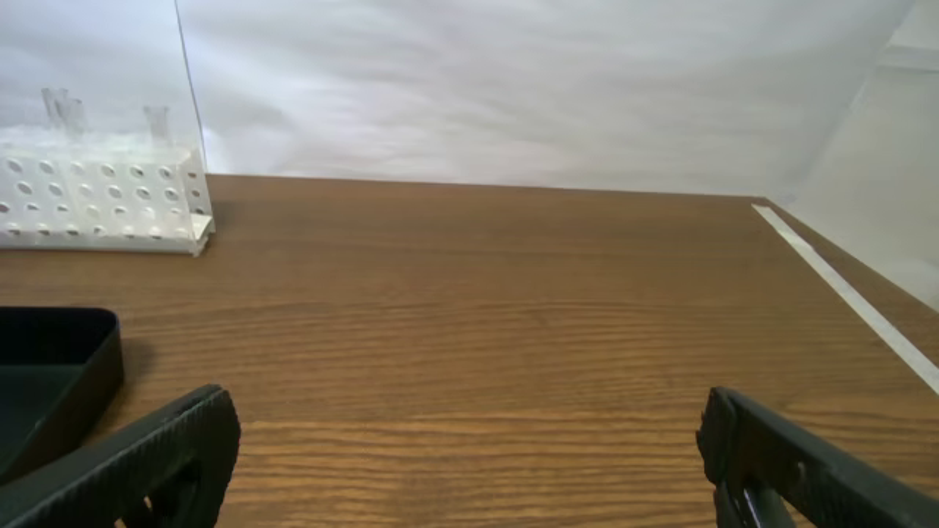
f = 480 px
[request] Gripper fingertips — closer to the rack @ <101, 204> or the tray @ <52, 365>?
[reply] the tray
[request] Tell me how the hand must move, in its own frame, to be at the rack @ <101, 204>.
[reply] left by 0.317 m, then down by 0.071 m, then forward by 0.304 m
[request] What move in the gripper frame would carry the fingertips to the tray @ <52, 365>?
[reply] left by 0.275 m, then down by 0.130 m, then forward by 0.166 m
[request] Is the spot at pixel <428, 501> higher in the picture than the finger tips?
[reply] no
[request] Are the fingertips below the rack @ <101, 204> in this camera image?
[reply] yes
